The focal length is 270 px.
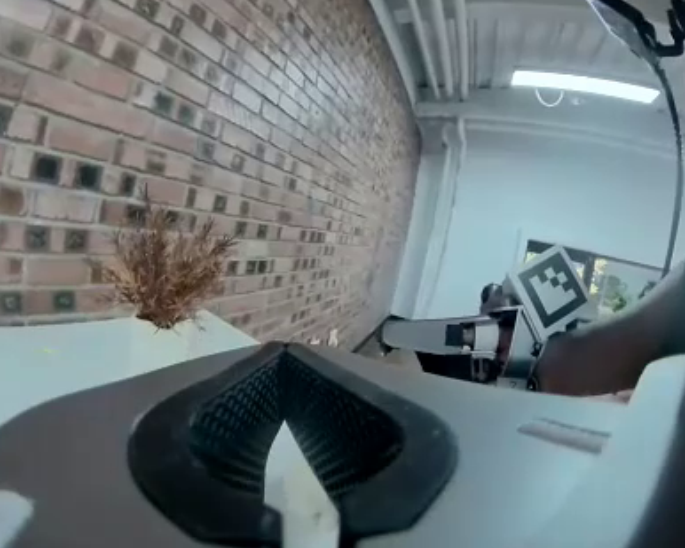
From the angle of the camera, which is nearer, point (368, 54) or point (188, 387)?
point (188, 387)

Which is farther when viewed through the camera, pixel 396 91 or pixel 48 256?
pixel 396 91

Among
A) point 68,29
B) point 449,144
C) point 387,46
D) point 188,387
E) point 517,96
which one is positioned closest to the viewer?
point 188,387

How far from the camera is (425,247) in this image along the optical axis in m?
3.27

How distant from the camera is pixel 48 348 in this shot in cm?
27.2

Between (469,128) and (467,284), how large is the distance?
1647mm

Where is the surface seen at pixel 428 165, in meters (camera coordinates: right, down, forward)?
(1.119, -1.306, 3.197)

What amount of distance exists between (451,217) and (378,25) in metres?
2.10

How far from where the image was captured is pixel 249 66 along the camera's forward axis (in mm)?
544

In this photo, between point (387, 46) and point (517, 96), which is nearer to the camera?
point (387, 46)

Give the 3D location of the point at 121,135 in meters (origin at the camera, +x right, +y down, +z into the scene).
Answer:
(-0.396, -0.243, 0.335)

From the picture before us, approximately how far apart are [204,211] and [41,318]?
42.4 cm

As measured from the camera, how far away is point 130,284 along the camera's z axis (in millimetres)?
315

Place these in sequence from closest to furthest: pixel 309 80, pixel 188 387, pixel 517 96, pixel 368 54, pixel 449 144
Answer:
pixel 188 387, pixel 309 80, pixel 368 54, pixel 517 96, pixel 449 144

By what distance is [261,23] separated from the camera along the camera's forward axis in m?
0.52

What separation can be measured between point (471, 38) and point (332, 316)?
266.3 cm

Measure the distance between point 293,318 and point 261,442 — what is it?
108.8 cm

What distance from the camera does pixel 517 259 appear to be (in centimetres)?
277.7

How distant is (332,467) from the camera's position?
8.9 centimetres

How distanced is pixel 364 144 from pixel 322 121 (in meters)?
0.53

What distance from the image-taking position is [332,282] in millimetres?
1458

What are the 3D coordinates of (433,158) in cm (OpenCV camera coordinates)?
(119.0, -138.7, 316.5)

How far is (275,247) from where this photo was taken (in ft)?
2.95
